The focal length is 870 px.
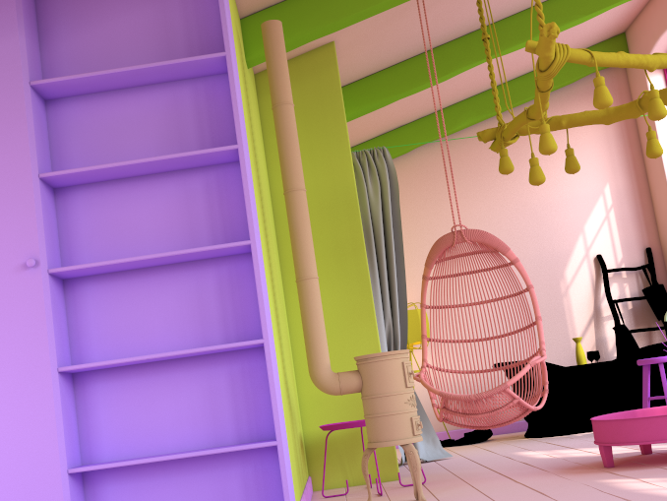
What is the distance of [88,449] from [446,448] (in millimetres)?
4894

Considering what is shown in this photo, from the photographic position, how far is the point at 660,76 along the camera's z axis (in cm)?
944

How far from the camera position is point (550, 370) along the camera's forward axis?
8.10m

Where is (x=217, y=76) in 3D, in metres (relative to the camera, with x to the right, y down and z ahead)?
(-0.59, -0.89, 4.48)

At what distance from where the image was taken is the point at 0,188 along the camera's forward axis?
4125 millimetres

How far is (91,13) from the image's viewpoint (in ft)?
14.9

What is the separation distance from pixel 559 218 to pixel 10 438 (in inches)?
278

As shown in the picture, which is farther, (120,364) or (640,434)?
(640,434)

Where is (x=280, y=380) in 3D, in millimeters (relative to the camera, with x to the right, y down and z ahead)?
(-269, 663, 4427)

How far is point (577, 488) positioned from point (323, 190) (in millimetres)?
2852

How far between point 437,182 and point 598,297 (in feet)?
6.98

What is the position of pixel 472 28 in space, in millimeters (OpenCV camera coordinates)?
(1187, -1902, 7615)

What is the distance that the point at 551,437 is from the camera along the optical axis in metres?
8.01

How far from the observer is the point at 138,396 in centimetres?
421

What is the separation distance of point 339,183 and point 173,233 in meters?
2.26

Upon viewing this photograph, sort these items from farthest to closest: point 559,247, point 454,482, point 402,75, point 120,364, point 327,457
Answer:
1. point 559,247
2. point 402,75
3. point 327,457
4. point 454,482
5. point 120,364

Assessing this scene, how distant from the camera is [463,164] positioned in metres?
9.77

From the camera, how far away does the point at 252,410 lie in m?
4.20

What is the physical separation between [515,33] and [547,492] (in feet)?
14.7

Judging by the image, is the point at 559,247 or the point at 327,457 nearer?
the point at 327,457

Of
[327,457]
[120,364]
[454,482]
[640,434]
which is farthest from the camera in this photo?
[327,457]

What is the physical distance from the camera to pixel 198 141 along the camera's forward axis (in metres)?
4.42

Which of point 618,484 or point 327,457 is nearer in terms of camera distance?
point 618,484
